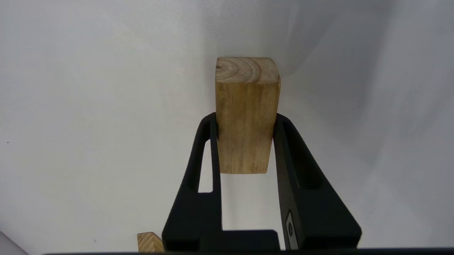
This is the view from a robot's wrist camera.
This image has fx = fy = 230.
(1) For my lab report, what is the width of the arched building block at pixel 246,113? Use cm. Answer in JSON.
Solution: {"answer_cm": 2.8}
(2) Along whichever side is longest, how long is the arched building block at pixel 246,113? Use cm. Answer in JSON.
Solution: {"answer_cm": 6.4}
(3) Which of these two is further from the camera: the triangular building blocks at pixel 149,243, the arched building block at pixel 246,113? Answer in JSON.
Solution: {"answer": "triangular building blocks"}
